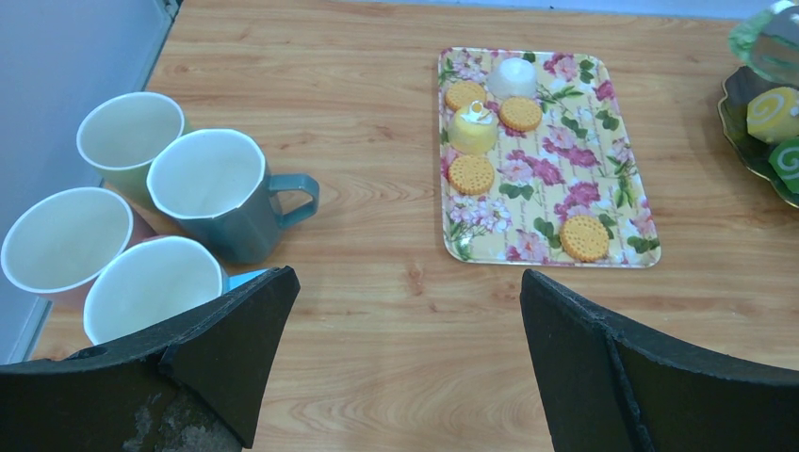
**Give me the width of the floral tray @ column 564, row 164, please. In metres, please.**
Maybe 0.213 metres.

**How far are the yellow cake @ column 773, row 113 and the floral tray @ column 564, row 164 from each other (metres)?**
I get 0.245 metres.

